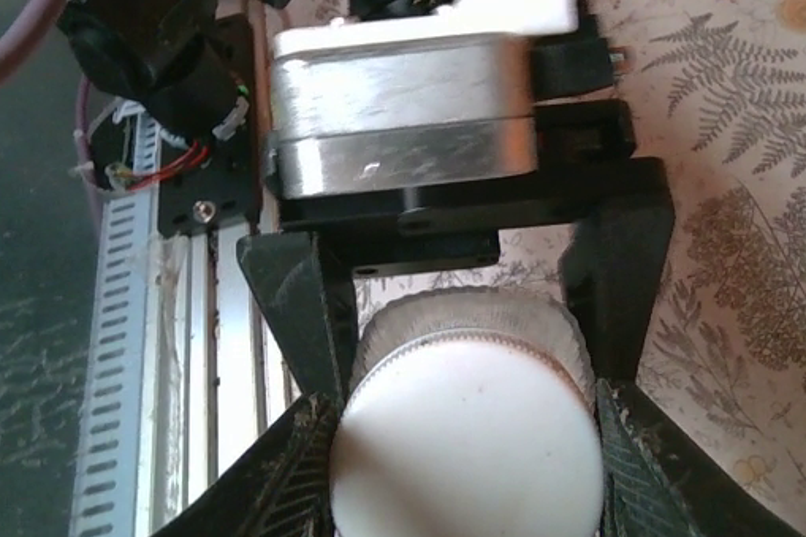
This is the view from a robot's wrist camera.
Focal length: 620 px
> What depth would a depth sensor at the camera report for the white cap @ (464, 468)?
0.09 m
